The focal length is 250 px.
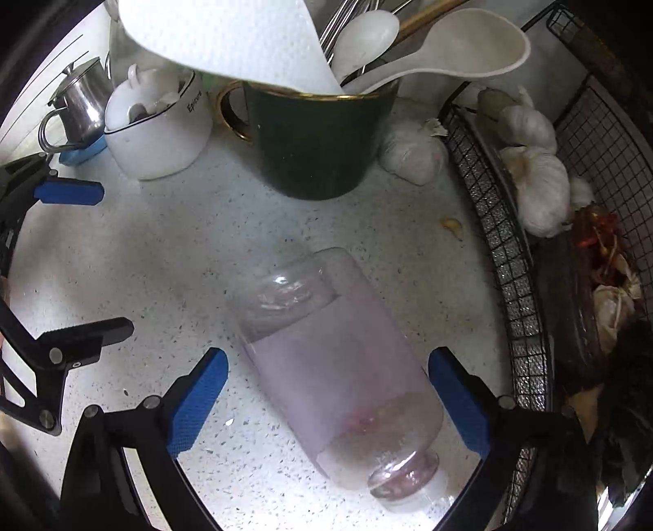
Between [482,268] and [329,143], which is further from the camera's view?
[482,268]

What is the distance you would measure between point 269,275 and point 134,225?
0.479ft

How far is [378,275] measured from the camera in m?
0.17

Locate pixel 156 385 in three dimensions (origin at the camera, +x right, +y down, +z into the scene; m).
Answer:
(-0.120, 0.074, 0.132)

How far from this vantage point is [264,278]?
0.17 metres

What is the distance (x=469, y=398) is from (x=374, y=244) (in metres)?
0.13

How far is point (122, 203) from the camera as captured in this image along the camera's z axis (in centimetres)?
18.3

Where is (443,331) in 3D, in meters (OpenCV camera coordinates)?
(0.084, 0.038, 0.166)

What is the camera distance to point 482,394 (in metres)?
0.07

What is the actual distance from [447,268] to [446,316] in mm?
39

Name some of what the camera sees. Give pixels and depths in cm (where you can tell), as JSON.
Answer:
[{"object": "black wire basket", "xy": [523, 286]}, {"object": "empty clear plastic bottle", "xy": [334, 359]}, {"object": "speckled white counter", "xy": [122, 265], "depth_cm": 16.1}, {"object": "garlic clove", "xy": [453, 227], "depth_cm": 19.6}, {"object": "white lidded pot", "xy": [159, 126]}, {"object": "steel jug", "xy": [82, 102]}]

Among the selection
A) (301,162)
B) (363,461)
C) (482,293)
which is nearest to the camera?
(363,461)

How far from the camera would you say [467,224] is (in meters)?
0.20

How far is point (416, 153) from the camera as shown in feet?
0.60

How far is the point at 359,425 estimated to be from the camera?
128 millimetres

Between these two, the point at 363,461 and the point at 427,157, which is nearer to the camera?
the point at 363,461

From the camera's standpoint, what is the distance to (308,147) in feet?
0.45

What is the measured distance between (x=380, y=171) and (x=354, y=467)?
23.2cm
